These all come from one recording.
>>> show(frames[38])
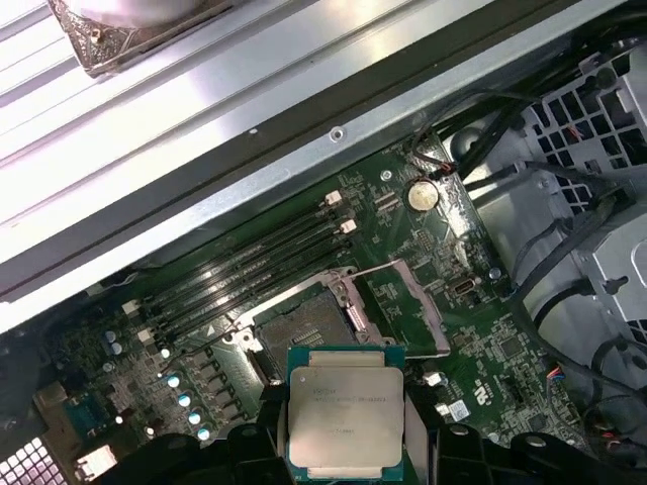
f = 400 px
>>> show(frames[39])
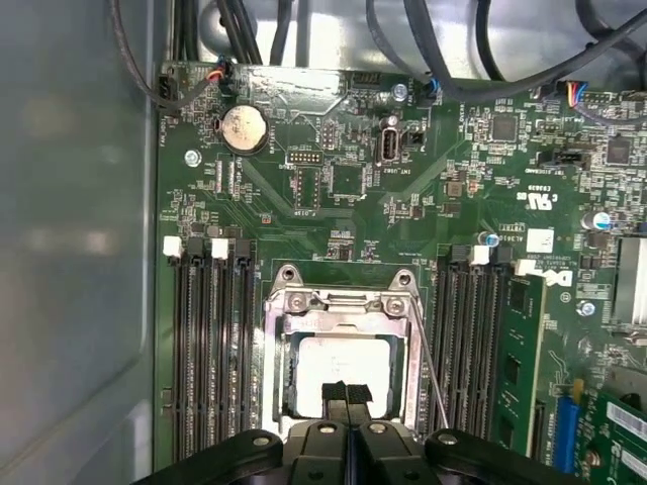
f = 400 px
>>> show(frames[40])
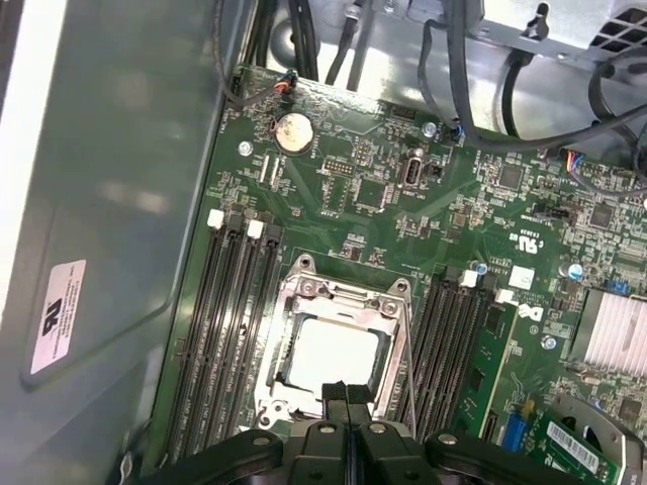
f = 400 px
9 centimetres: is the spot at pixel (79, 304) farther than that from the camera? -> Yep.
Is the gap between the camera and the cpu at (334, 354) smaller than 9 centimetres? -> Nope.
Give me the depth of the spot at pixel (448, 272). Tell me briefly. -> 21.0 centimetres or so.
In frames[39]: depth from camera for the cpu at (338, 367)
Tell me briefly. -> Roughly 19.0 centimetres from the viewpoint.
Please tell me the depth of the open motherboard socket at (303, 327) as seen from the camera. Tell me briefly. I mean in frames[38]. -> 27.3 centimetres from the camera.
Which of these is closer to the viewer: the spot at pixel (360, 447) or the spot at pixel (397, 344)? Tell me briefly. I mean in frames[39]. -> The spot at pixel (360, 447) is the nearer one.
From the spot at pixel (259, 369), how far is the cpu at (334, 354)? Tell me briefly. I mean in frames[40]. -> Approximately 4.4 centimetres.
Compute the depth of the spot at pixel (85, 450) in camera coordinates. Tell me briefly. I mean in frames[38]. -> It's roughly 25.4 centimetres from the lens.
